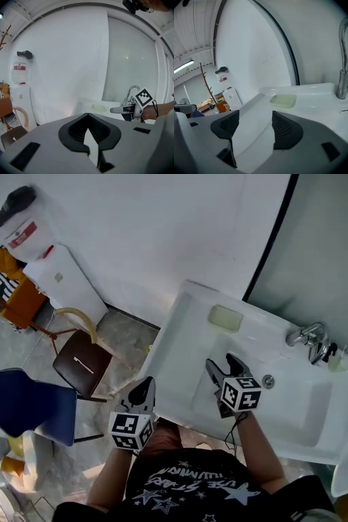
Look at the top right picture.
### Work out how far the point at x=294, y=114 is from the camera's viewpoint. A rough figure will do. Write numbers in words.
Nineteen centimetres

### Work out how far the point at x=231, y=105 is from the camera's viewpoint. A rough figure will do. Write numbers in words.
Ninety-eight centimetres

### Work out how far the point at x=220, y=50 is from the camera's viewpoint. A rough figure will do. Write numbers in words.
Ninety-three centimetres

### Work out how far the point at x=215, y=67 is from the camera's viewpoint. A rough figure will do. Write numbers in words.
Two hundred eighty-one centimetres

### Work out how far the point at x=225, y=61 is from the camera's viewpoint. A rough figure will do. Write numbers in words.
Ninety centimetres

### Work out how far the point at x=247, y=79 is from the camera's viewpoint. A rough figure will do. Write numbers in words.
Fifty-seven centimetres

